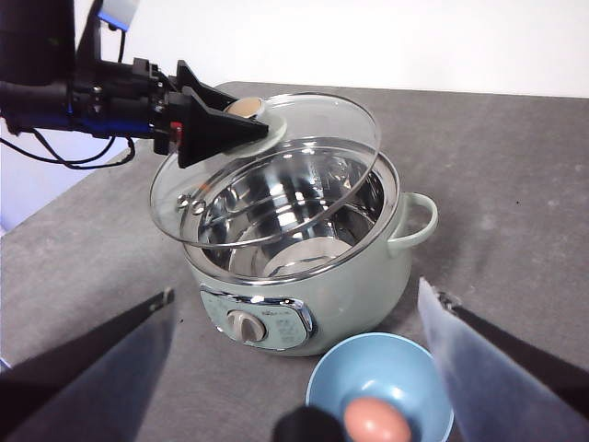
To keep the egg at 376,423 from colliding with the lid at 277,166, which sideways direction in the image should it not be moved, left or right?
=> left
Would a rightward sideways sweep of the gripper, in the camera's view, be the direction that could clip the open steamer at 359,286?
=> yes
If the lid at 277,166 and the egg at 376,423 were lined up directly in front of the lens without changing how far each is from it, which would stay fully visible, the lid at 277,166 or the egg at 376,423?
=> the egg
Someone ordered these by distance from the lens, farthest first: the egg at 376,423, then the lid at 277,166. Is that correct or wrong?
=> wrong
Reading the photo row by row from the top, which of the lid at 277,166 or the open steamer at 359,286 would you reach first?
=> the lid
